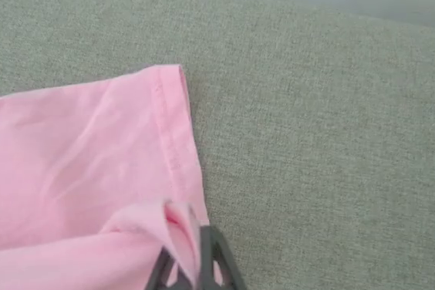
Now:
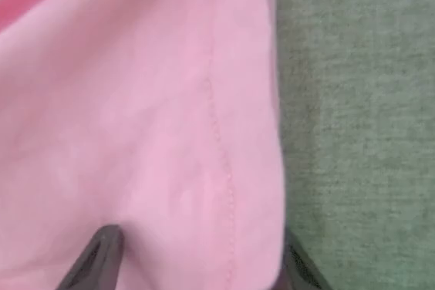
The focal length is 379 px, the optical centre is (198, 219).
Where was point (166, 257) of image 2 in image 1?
out of view
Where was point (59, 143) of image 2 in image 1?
out of view
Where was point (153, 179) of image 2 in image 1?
out of view
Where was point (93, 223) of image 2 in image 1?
out of view
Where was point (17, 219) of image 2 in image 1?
out of view
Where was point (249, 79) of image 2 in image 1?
out of view
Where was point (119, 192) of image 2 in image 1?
out of view
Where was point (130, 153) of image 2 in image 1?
out of view
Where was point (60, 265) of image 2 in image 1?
out of view
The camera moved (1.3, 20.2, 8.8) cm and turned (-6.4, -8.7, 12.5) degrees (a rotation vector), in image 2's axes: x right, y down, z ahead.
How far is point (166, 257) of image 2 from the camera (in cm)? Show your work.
Match in image 1: out of view, so can't triangulate
Estimated depth ≈ 10.5 cm
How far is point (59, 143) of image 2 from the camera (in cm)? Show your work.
Match in image 1: out of view, so can't triangulate
Estimated depth ≈ 11.3 cm
